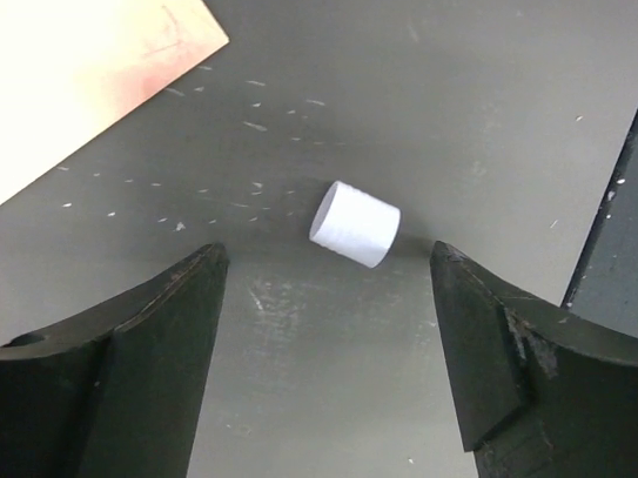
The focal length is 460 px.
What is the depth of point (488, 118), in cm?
13.9
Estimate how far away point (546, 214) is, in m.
0.149
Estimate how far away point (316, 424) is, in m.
0.174
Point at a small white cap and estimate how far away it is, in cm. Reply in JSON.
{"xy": [355, 224], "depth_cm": 13.2}
